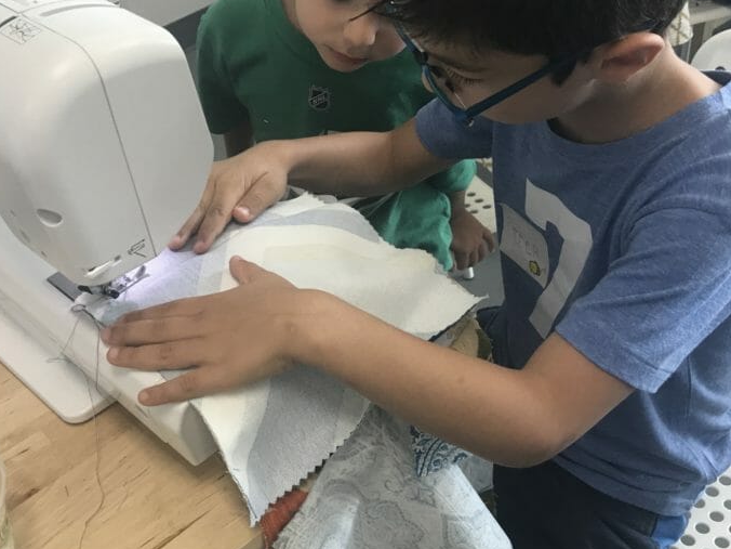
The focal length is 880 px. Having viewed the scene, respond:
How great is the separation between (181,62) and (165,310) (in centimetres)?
21

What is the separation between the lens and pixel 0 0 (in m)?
0.67

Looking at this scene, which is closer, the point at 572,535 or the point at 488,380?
the point at 488,380

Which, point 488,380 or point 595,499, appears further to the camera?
point 595,499

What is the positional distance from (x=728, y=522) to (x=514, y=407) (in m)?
0.43

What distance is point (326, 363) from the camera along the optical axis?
0.69 metres

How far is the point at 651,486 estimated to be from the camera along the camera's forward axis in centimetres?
91

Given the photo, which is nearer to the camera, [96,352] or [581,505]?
[96,352]

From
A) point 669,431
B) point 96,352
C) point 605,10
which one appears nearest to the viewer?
point 605,10

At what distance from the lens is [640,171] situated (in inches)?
30.0

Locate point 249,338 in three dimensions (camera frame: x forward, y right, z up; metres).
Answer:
(0.70, -0.09, -0.05)

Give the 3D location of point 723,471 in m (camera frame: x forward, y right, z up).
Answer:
(1.01, 0.41, -0.22)

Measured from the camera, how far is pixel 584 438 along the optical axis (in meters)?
0.91

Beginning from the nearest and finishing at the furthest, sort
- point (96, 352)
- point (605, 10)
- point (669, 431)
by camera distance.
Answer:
point (605, 10), point (96, 352), point (669, 431)

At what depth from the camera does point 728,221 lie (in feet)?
2.28

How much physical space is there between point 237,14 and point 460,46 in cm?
65

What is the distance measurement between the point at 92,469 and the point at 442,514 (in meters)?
0.29

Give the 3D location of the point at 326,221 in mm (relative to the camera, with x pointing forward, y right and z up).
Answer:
(837, -38, 51)

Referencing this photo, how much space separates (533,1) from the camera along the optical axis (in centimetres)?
61

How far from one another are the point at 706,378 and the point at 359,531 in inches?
15.4

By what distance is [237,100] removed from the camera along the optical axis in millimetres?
1337

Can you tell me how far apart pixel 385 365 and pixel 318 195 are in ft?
1.22

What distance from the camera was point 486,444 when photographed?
71 cm
